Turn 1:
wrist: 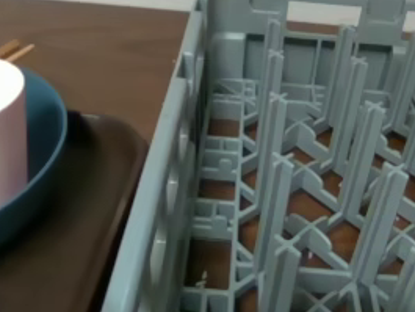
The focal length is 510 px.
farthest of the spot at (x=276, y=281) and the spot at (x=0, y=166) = The spot at (x=0, y=166).
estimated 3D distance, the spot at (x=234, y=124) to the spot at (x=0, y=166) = 19 cm.
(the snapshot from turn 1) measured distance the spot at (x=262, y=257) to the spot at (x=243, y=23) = 21 cm.
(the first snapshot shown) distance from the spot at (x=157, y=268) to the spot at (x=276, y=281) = 5 cm.
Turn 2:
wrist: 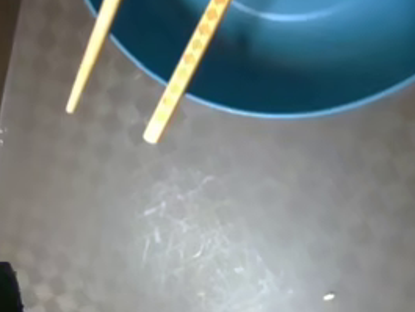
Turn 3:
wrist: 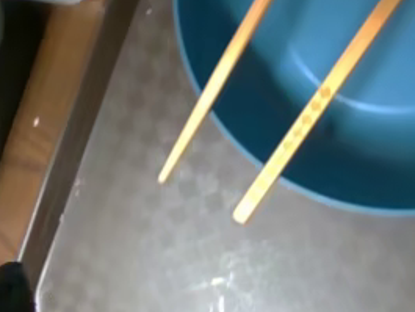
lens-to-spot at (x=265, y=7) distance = 22 cm.
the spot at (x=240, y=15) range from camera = 27 cm.
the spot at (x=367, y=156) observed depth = 25 cm.
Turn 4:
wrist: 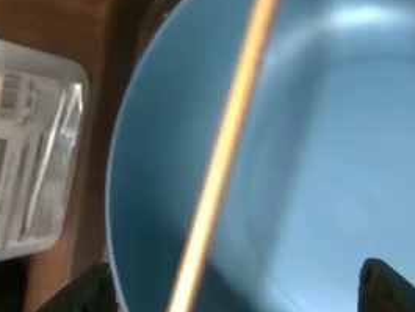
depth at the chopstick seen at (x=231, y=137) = 18 cm.
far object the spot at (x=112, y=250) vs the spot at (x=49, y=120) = The spot at (x=49, y=120).
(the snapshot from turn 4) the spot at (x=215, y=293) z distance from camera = 23 cm.
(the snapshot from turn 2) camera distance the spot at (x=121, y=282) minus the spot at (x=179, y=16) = 6 cm.
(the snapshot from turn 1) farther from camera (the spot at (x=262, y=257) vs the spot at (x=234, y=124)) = The spot at (x=234, y=124).
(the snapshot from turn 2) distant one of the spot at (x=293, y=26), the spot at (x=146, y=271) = The spot at (x=146, y=271).
